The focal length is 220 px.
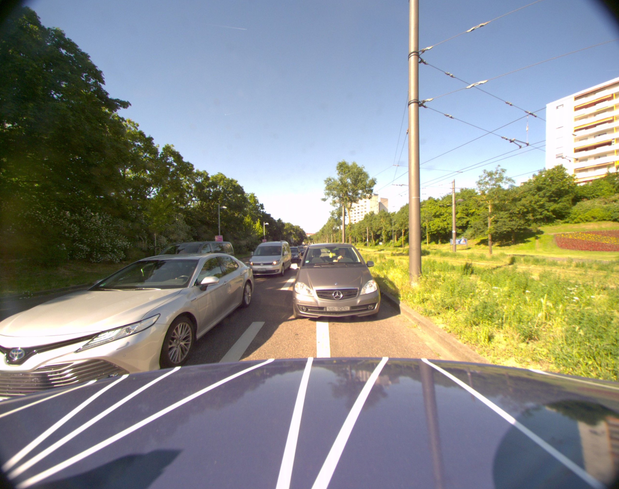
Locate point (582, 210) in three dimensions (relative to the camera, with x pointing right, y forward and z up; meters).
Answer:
(41.79, 33.60, 5.17)

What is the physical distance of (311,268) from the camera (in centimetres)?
604

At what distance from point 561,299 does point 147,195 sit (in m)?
25.9

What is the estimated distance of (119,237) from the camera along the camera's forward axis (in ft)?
54.7

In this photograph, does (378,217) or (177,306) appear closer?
(177,306)

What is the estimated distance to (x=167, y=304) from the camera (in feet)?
9.93

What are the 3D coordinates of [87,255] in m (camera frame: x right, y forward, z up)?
(-13.83, 13.89, -0.67)

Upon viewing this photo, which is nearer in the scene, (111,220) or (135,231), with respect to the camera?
(111,220)

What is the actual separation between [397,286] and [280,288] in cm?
431

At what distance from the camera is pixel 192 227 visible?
2720cm

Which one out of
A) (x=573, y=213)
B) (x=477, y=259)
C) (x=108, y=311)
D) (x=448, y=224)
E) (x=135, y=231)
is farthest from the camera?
(x=448, y=224)

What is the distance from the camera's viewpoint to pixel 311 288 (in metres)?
4.32

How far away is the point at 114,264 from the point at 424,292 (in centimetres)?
1874

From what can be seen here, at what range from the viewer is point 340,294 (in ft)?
13.5

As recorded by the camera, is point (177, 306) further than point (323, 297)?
No

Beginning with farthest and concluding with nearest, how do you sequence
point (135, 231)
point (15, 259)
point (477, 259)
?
point (135, 231) → point (477, 259) → point (15, 259)

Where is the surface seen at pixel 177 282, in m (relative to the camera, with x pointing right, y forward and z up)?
(-2.66, 4.48, -0.76)

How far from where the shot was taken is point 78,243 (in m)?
13.7

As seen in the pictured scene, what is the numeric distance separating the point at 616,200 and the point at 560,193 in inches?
253

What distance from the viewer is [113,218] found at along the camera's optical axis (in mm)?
18574

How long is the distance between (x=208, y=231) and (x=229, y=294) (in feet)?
85.9

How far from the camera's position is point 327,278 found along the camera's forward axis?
4502 mm

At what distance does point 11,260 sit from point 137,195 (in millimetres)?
10051
